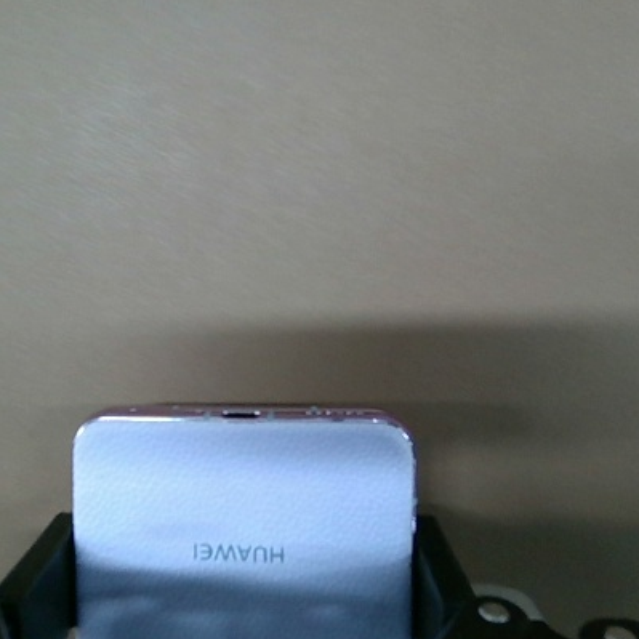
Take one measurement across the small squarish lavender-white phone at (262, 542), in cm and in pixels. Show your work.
True size: about 7.0 cm
Endpoints: (76, 542), (412, 542)
Apparent size = 412 - 76 = 336 px
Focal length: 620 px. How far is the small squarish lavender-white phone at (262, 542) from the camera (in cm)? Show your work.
Distance = focal length * true size / apparent size = 620 * 7.0 / 336 = 12.9 cm
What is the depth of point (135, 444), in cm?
12.8
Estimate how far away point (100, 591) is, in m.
0.130
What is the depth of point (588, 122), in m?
0.150
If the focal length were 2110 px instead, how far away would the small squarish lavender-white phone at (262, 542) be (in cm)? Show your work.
Distance = focal length * true size / apparent size = 2110 * 7.0 / 336 = 44.0 cm
